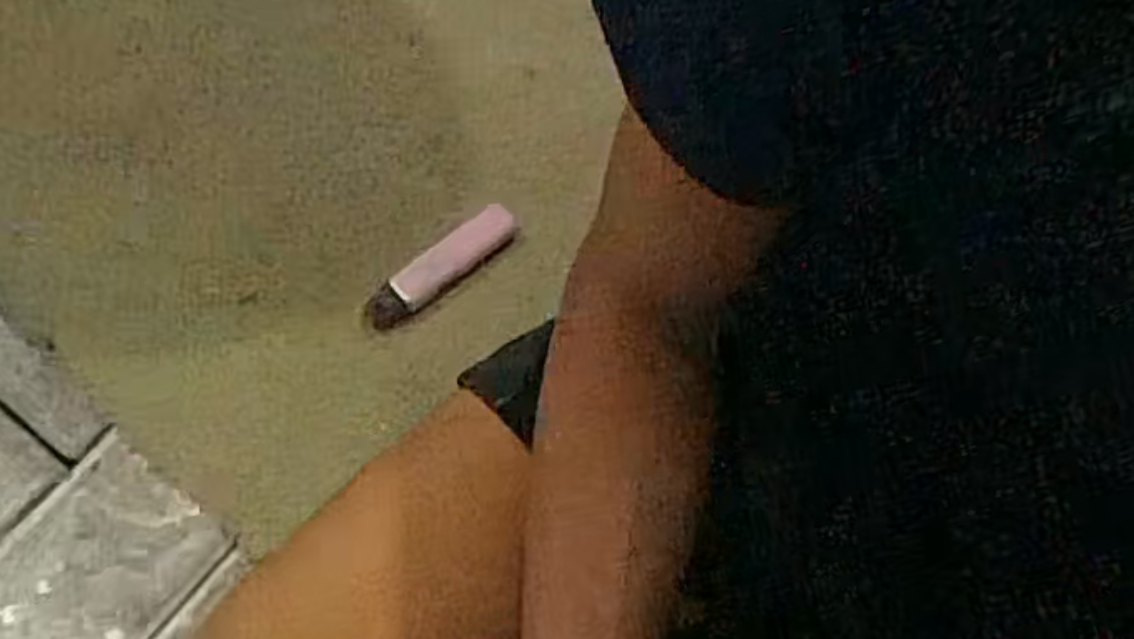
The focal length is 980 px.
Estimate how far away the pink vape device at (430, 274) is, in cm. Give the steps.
Edges: (366, 325), (512, 213)
Physical size ≈ 11.7 cm
Apparent size = √((512 - 366)² + (325 - 213)²) = 184 px
Depth = focal length · physical size / apparent size = 980 · 11.7 / 184 = 62.3 cm
